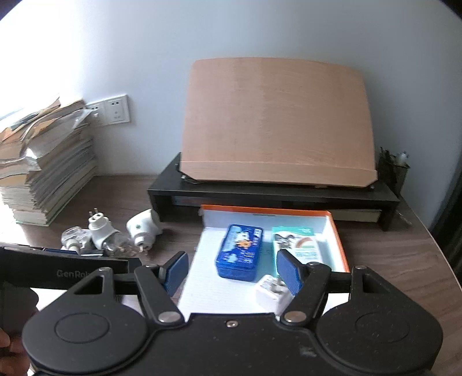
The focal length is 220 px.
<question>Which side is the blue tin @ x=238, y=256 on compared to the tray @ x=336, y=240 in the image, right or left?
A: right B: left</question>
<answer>B: left</answer>
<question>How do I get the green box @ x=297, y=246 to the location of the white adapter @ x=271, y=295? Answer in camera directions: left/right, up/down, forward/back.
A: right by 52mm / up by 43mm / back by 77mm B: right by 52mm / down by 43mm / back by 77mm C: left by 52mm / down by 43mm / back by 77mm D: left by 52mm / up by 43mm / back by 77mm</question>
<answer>C: left by 52mm / down by 43mm / back by 77mm</answer>
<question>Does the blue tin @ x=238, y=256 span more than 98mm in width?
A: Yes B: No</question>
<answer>B: No</answer>
